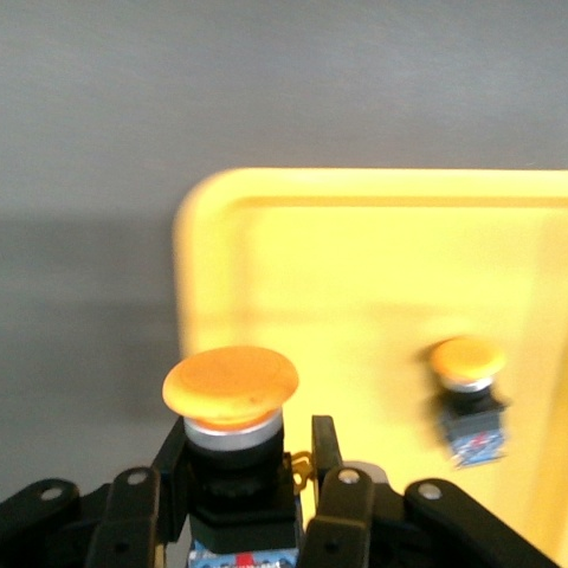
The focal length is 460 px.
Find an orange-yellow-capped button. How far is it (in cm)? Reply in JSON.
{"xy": [226, 387], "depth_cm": 12.7}
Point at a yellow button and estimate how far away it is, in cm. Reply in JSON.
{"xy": [463, 360], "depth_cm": 27.3}
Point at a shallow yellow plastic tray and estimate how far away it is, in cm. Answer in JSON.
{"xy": [344, 271], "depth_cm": 27.7}
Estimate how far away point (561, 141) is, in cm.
25.9
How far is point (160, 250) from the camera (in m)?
0.272
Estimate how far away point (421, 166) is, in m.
0.261
